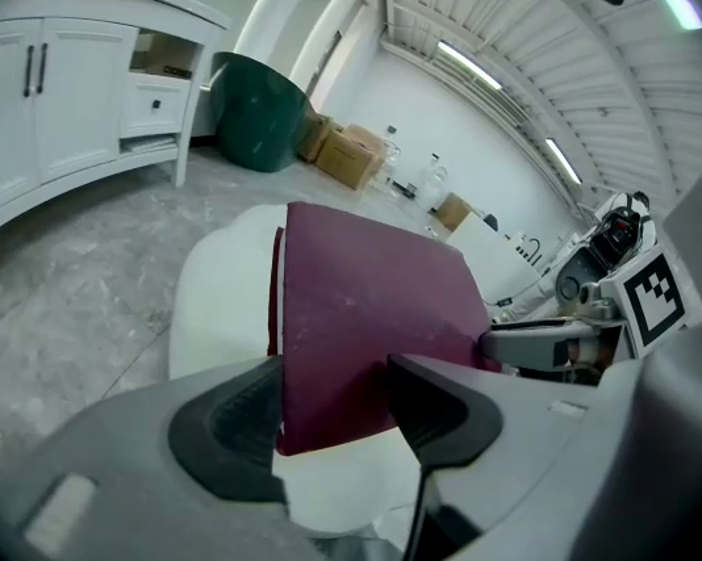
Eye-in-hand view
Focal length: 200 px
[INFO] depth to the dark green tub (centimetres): 79
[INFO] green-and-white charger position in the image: Green-and-white charger not visible.
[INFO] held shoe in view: No.
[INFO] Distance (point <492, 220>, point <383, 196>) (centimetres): 249
